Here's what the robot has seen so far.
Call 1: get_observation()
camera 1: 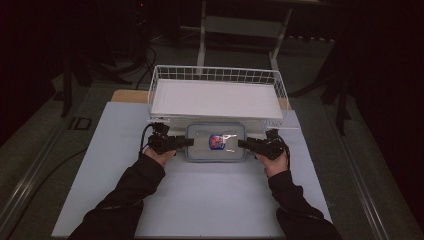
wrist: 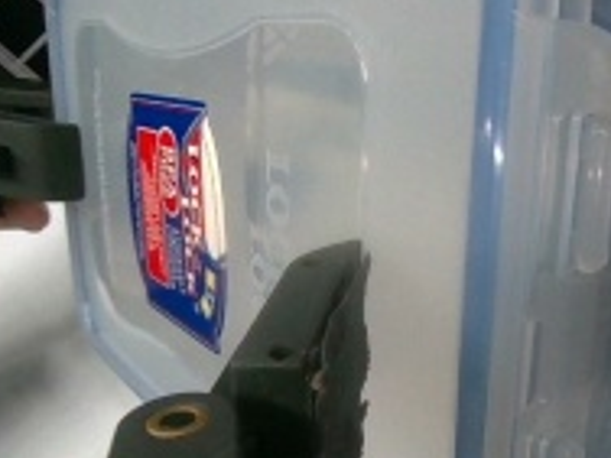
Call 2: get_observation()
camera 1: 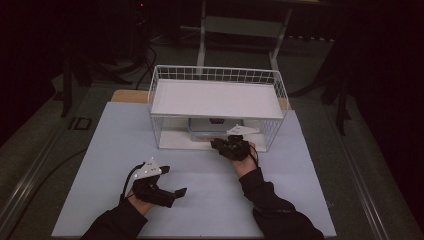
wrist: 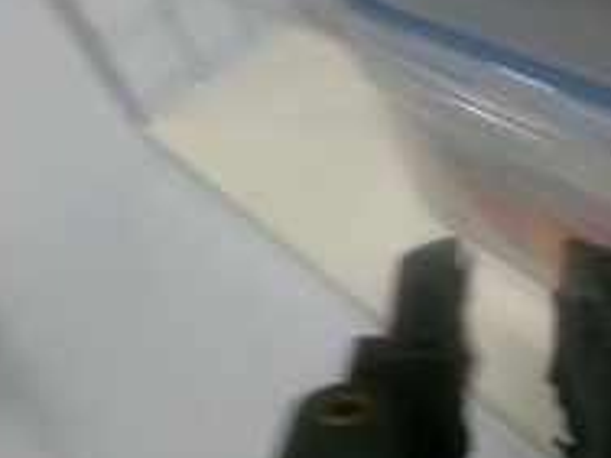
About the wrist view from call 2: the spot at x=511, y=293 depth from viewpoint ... 169 millimeters
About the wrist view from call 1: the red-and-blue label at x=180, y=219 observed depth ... 203 millimeters
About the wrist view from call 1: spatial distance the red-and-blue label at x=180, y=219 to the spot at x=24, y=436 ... 188 millimeters
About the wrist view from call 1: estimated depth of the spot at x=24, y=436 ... 338 millimeters
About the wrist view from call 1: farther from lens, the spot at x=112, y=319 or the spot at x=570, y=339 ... the spot at x=112, y=319
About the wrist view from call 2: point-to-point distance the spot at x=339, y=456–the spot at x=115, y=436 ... 144 millimeters
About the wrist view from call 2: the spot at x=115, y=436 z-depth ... 195 millimeters
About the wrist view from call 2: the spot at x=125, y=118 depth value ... 299 millimeters
